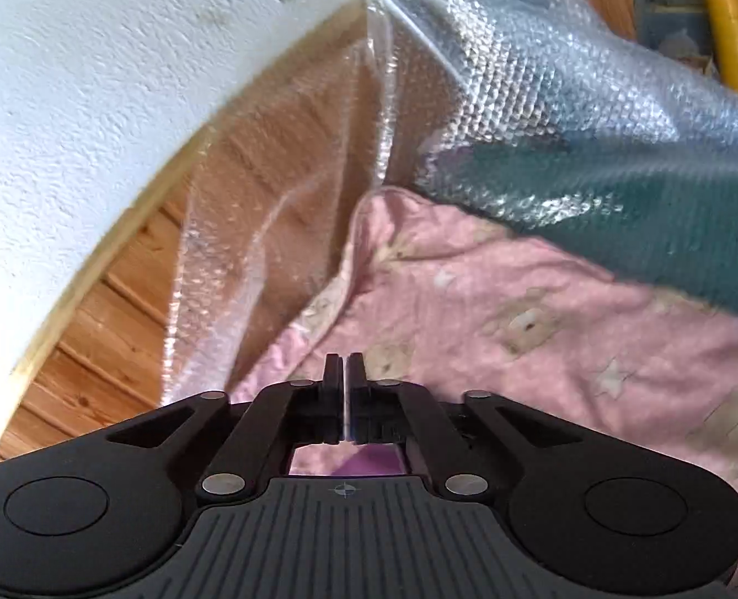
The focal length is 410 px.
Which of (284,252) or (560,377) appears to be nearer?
(560,377)

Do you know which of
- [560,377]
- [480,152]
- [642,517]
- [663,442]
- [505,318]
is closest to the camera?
[642,517]

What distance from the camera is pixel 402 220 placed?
1.279 feet

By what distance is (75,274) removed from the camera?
0.915 ft

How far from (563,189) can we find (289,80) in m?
0.269

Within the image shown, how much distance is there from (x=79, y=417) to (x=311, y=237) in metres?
0.282

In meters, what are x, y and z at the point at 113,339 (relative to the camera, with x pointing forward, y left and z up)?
(0.309, 0.221, -0.037)

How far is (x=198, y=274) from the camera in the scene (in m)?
0.332

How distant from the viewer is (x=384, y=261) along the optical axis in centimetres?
39.7

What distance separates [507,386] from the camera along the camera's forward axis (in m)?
0.288

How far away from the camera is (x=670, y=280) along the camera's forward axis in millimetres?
251

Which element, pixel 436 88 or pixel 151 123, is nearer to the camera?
pixel 151 123

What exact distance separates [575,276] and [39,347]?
455mm

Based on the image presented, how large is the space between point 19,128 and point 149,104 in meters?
0.114

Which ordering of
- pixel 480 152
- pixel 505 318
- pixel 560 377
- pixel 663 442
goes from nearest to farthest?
1. pixel 663 442
2. pixel 560 377
3. pixel 505 318
4. pixel 480 152

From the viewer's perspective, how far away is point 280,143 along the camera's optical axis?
1.070 feet

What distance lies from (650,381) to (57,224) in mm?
453

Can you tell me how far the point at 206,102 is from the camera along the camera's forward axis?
0.972 ft

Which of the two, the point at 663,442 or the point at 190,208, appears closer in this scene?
the point at 663,442

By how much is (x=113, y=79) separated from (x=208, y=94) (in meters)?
0.084

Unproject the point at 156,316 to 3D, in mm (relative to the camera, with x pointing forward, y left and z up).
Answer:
(326, 184, -16)

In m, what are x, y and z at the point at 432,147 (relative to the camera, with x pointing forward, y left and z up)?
(0.385, -0.063, 0.149)

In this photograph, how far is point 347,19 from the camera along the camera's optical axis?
1.044 feet
